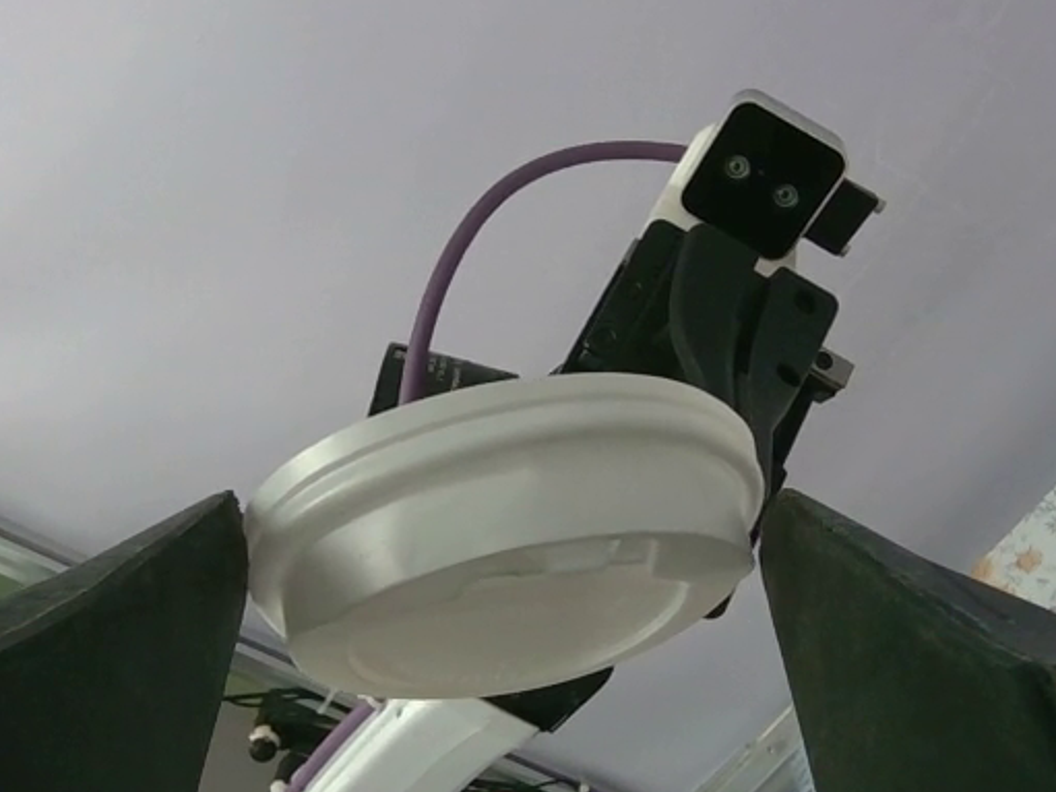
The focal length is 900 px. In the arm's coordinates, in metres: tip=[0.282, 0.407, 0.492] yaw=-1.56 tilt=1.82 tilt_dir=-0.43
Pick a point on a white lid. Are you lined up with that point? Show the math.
White lid: pixel (503, 534)
Where the gripper would land if lowered vertically: (651, 586)
Gap right in the image ≈ 0.005 m, after correcting for the viewing angle (in raw pixels, the point is left of the landing spot)
Gap up in the image ≈ -0.019 m, after correcting for the viewing angle (in raw pixels, the point is above the landing spot)
Image right, in the arm's axes = (cos(yaw), sin(yaw)) = (cos(-1.56), sin(-1.56)) = (0.011, -1.000)
Image up, in the arm's axes = (-sin(yaw), cos(yaw)) = (1.000, 0.011)
Move = gap right * image right + gap up * image up = 0.005 * (0.011, -1.000) + (-0.019) * (1.000, 0.011) = (-0.019, -0.005) m
Target = tip + move = (0.282, 0.407) + (-0.019, -0.005) = (0.263, 0.402) m
Length of the move = sqrt((-0.019)^2 + (-0.005)^2) = 0.01965 m
Lined up (within 0.02 m)? 0.01965 < 0.02, so yes
